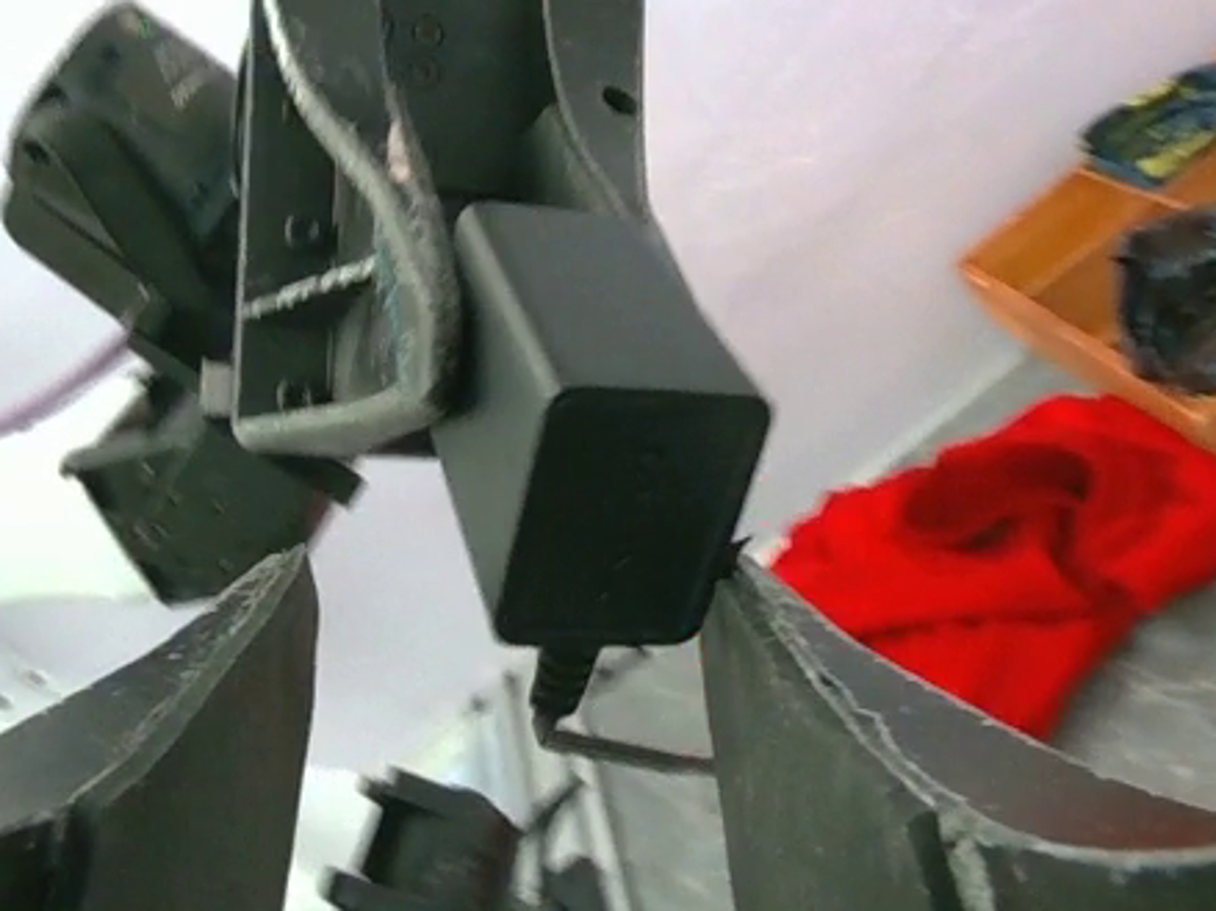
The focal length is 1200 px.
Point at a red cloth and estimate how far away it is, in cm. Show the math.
Location: (987, 563)
Opposite edges: (948, 452), (1119, 641)
Size in the image = sqrt((1119 - 948)**2 + (641 - 452)**2) = 255 px
True size ~ 10.2 cm
Distance from the camera = focal length * true size / size in the image = 1200 * 10.2 / 255 = 48.0 cm
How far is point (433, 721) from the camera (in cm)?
84.1
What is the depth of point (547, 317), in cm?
13.2
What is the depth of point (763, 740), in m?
0.11
